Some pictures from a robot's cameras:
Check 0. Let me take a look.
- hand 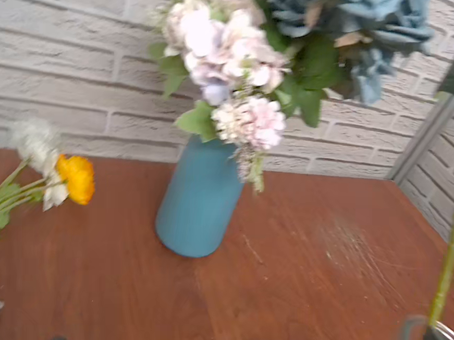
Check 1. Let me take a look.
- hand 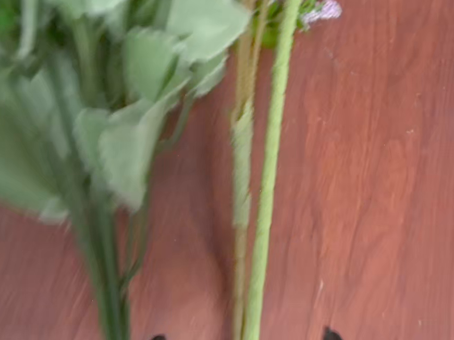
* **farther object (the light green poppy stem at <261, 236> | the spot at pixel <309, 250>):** The spot at pixel <309, 250>
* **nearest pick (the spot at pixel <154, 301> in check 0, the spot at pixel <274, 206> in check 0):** The spot at pixel <154, 301> in check 0
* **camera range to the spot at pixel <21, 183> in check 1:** 11.3 cm
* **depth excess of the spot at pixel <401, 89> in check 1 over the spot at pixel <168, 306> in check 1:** 4.8 cm
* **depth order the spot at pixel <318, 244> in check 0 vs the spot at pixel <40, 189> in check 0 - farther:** The spot at pixel <318, 244> in check 0
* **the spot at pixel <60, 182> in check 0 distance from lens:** 47.4 cm
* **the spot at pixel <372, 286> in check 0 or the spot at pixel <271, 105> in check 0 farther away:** The spot at pixel <372, 286> in check 0
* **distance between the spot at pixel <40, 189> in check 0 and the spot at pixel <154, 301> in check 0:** 19.6 cm
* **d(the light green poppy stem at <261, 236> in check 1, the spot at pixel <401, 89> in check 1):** 12.5 cm
